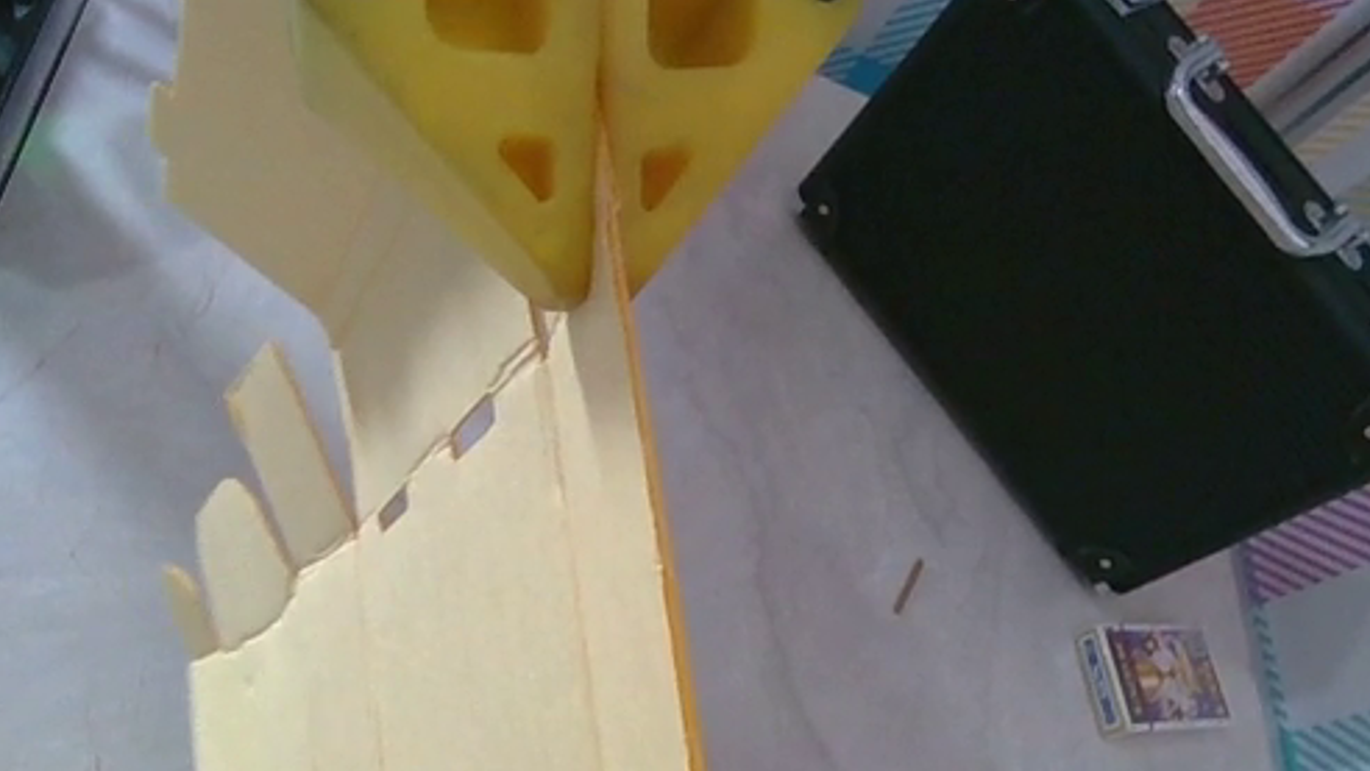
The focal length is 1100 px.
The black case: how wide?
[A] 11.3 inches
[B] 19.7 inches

[A] 11.3 inches

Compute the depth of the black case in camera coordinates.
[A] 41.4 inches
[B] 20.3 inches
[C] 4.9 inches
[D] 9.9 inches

[B] 20.3 inches

